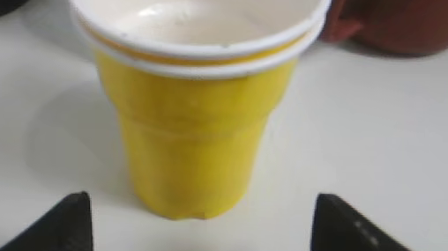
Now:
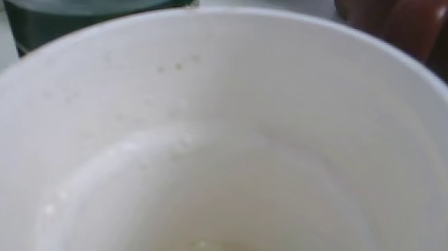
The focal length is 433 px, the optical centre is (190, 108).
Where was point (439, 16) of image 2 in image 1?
out of view
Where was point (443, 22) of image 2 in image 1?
out of view
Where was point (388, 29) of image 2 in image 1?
out of view
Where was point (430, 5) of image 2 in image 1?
out of view
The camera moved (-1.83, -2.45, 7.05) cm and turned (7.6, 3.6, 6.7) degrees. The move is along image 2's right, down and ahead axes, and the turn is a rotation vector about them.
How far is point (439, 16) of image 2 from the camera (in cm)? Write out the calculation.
Match in image 1: out of view, so can't triangulate
Depth ≈ 13.7 cm
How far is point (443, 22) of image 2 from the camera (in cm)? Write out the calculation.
Match in image 1: out of view, so can't triangulate
Depth ≈ 13.8 cm
